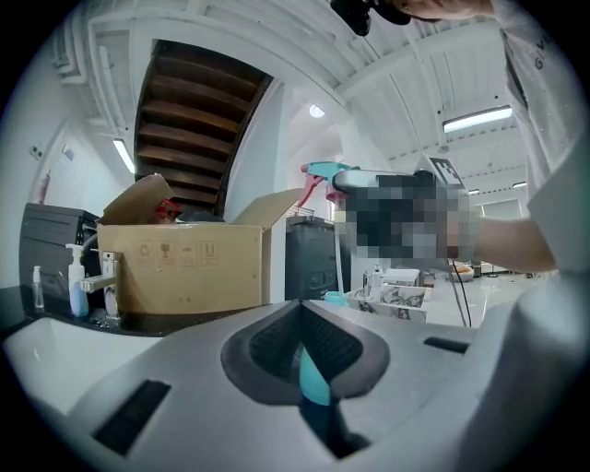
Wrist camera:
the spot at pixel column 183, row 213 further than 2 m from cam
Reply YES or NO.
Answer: NO.
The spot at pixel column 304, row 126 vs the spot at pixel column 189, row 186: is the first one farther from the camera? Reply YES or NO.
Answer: YES.
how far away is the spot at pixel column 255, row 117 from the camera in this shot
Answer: 1.48 m.
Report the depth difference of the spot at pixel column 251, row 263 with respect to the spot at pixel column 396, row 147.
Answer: -1.51 m.
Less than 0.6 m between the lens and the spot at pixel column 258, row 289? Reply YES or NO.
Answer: YES.
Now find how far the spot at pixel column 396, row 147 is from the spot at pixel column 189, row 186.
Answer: 3.50 m.
